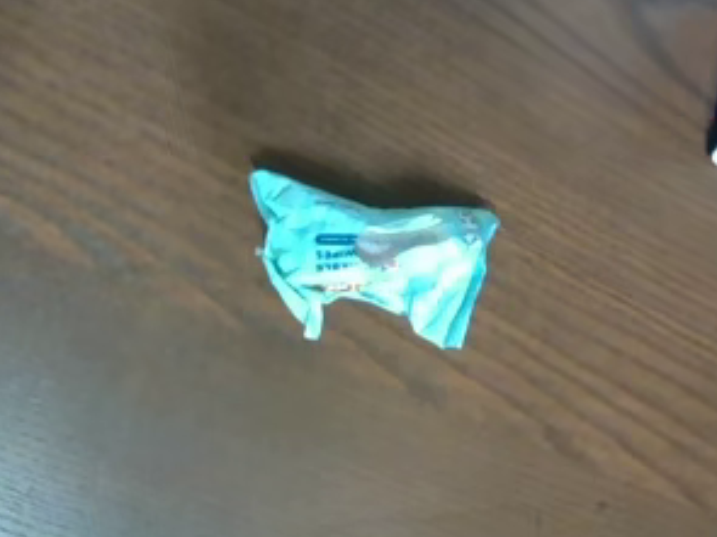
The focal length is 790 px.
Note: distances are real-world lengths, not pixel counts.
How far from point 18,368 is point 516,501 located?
0.256 meters

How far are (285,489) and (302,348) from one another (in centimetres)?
6.8

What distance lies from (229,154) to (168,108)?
0.116 ft

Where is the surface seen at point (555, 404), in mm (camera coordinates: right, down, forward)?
(104, 73, 423)

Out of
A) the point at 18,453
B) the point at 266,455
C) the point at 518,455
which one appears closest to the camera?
the point at 18,453

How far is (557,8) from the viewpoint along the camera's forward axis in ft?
1.423

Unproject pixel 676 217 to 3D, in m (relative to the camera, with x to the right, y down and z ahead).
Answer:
(0.178, -0.028, 0.451)

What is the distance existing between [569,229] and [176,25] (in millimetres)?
228

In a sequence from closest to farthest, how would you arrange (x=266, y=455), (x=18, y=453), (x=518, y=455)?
(x=18, y=453)
(x=266, y=455)
(x=518, y=455)

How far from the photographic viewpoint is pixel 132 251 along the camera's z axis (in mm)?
361

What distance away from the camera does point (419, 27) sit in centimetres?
40.9

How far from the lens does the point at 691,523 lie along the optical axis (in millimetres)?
446

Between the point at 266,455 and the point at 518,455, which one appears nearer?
the point at 266,455

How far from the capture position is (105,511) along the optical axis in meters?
0.353

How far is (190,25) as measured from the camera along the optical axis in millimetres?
373

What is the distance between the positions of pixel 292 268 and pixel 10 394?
13.8cm

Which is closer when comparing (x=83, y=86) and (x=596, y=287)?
(x=83, y=86)

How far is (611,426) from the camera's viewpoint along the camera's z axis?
43.3cm

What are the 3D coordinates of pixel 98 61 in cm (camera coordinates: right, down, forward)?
(-12.0, -9.5, 36.0)

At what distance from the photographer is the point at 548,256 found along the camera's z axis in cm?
42.5

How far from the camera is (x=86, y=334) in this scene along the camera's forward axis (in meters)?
0.353

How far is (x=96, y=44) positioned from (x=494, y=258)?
0.222m

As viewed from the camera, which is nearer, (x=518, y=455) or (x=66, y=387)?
(x=66, y=387)
